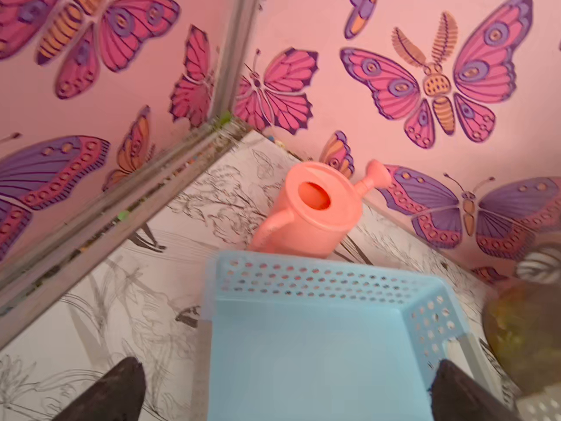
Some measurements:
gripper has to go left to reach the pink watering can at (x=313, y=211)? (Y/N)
N
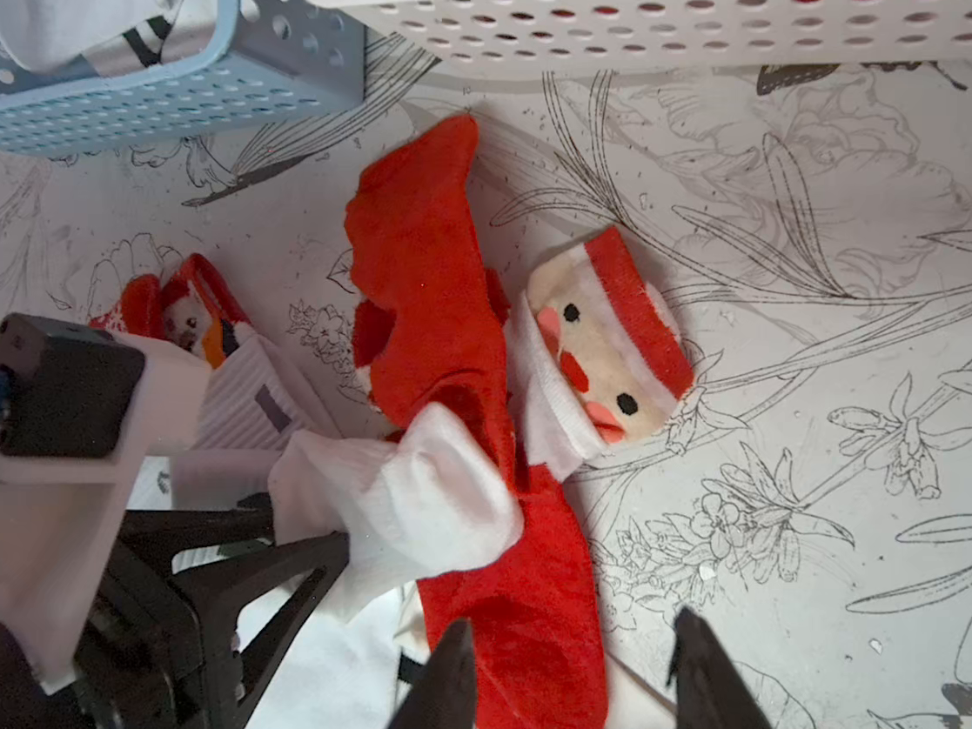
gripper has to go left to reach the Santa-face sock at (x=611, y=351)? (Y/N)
N
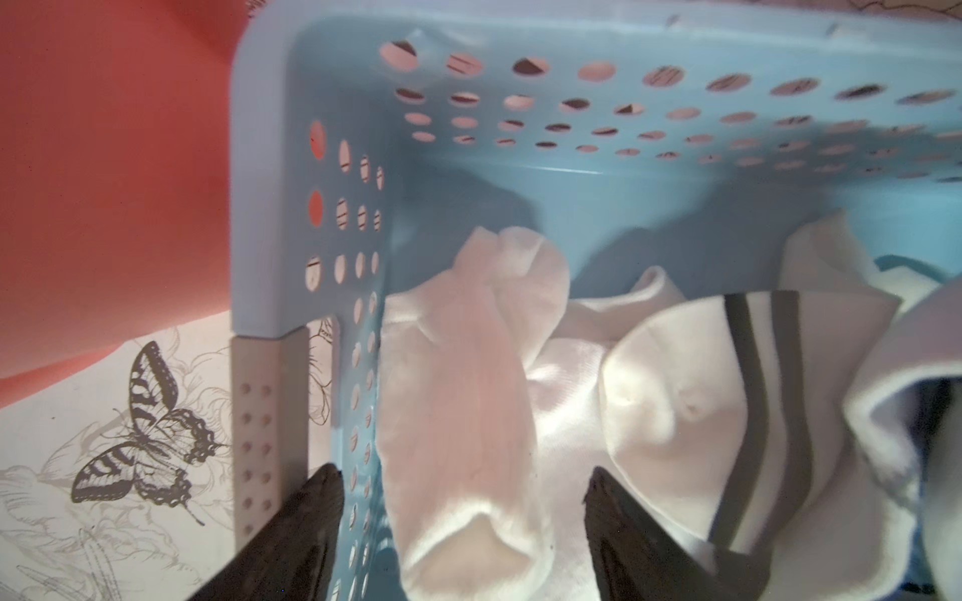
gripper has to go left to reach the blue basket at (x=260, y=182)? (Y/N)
Y
